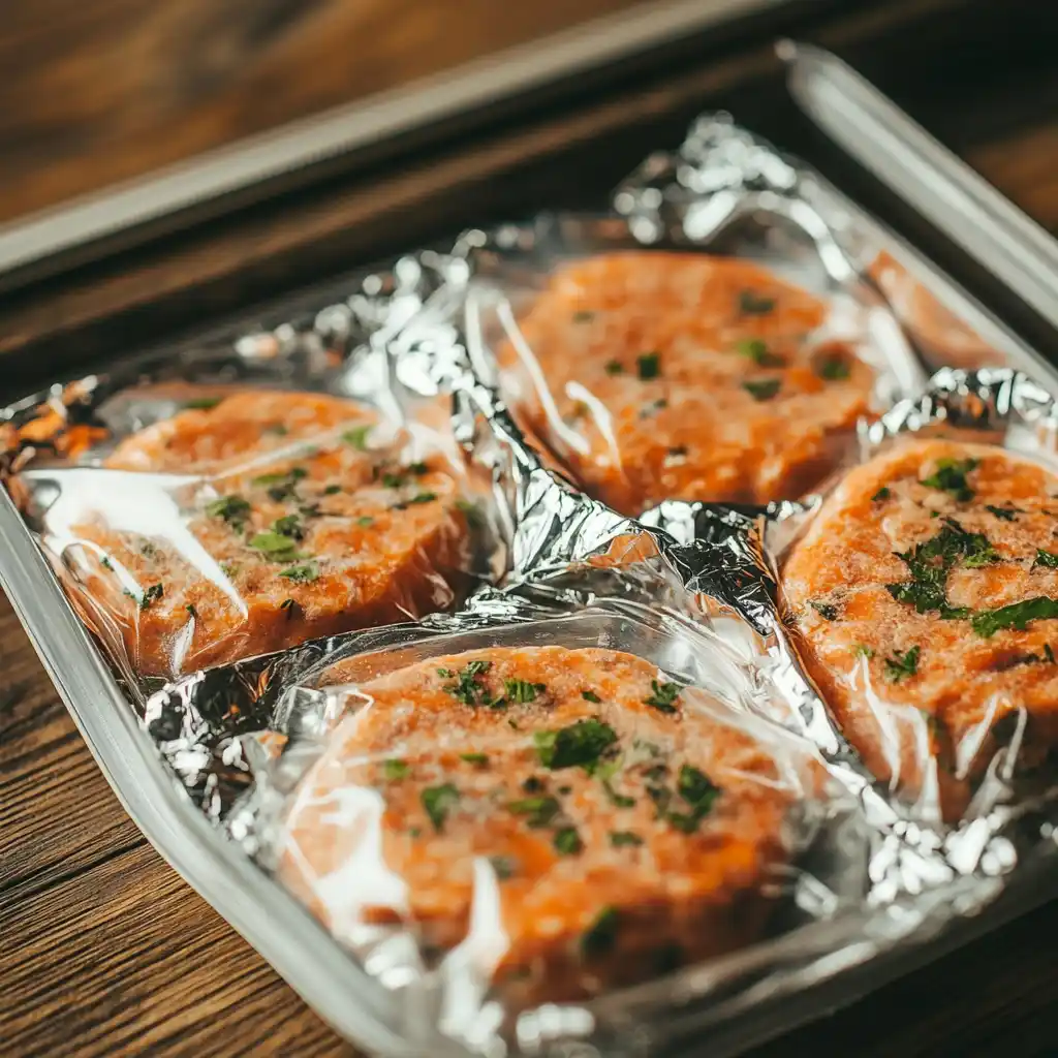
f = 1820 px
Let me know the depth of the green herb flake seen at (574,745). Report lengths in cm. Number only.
33.2
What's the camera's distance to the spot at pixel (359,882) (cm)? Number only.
31.6
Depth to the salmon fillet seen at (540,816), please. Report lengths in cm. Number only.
32.0
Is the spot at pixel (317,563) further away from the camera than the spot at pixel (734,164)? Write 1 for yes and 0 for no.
0
